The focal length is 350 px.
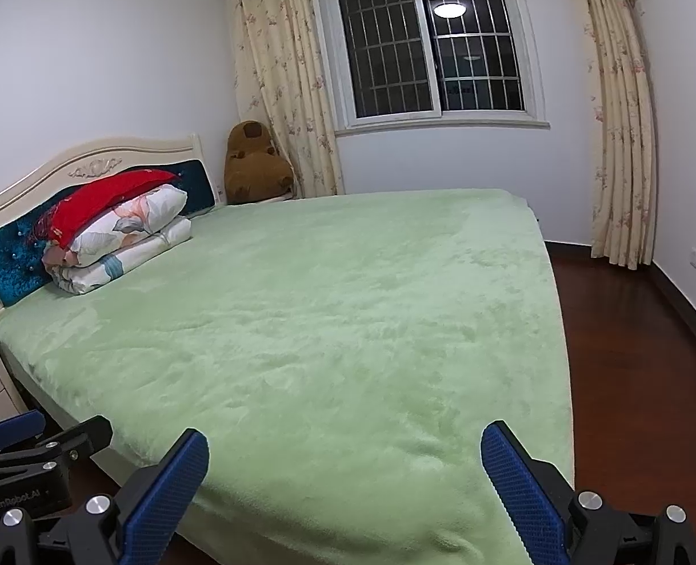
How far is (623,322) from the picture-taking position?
1.29 meters

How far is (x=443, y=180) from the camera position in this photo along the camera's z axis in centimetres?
232.5

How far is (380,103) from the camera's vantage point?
2524 millimetres

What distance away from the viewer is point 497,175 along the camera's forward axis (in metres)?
2.15

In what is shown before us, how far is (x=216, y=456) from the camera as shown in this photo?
0.954 ft

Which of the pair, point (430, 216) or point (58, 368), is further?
point (430, 216)

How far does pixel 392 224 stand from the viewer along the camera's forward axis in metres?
1.10

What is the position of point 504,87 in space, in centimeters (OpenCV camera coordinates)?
(111.3, -146.5, 208.7)

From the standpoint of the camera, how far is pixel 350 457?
0.27 meters

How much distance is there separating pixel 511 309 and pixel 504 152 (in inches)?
79.34

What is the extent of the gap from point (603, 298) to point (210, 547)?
1.98 meters

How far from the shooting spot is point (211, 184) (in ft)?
7.86

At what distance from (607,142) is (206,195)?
8.823 ft

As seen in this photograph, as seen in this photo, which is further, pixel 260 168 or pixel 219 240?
pixel 260 168

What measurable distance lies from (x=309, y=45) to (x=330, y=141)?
31.83 inches

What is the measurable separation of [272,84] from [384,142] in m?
1.05

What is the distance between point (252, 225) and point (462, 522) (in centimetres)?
151.0

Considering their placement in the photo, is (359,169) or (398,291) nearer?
(398,291)

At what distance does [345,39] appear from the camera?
91.26 inches

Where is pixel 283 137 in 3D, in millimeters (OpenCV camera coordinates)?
(-499, -1166, 2603)

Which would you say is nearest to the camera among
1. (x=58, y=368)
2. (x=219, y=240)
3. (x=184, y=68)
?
(x=58, y=368)

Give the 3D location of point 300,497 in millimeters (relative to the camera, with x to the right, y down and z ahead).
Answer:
(-38, 172, 242)

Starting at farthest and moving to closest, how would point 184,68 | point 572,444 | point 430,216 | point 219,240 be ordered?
point 184,68, point 219,240, point 430,216, point 572,444
